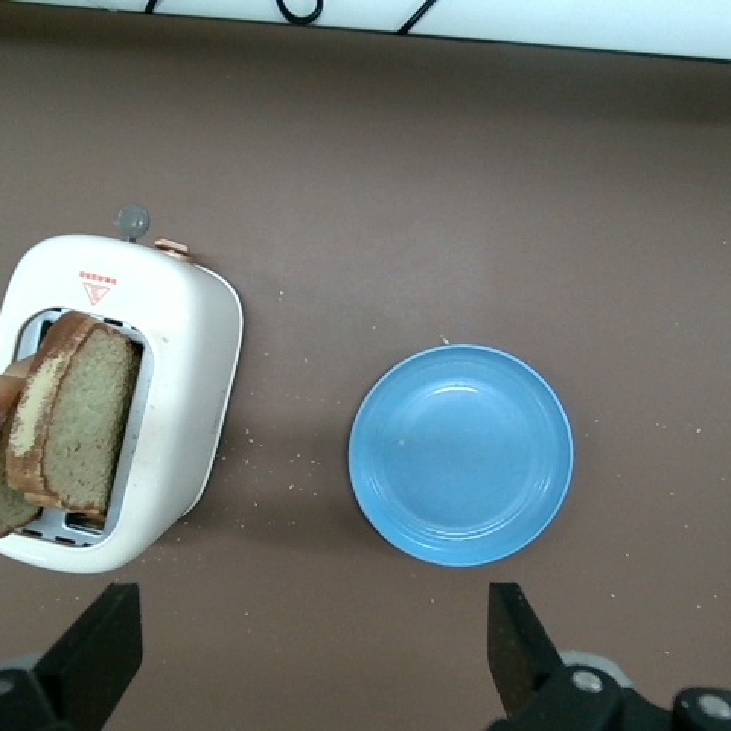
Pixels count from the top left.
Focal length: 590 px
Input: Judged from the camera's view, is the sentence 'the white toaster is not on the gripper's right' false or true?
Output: True
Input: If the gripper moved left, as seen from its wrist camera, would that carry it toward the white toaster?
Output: Yes
